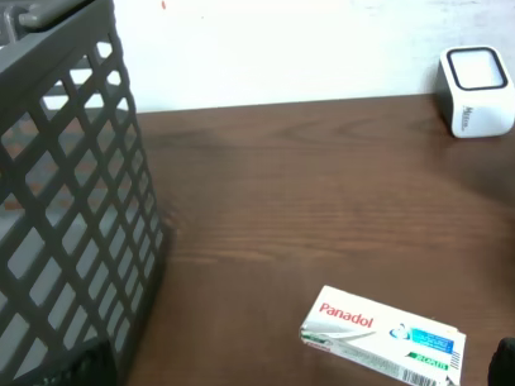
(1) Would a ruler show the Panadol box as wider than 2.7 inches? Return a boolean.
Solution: false
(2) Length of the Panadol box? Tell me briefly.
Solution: The physical length of the Panadol box comes to roughly 5.0 inches.
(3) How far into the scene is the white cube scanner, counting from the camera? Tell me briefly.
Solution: Looking through the camera, the white cube scanner is about 21.4 inches away.
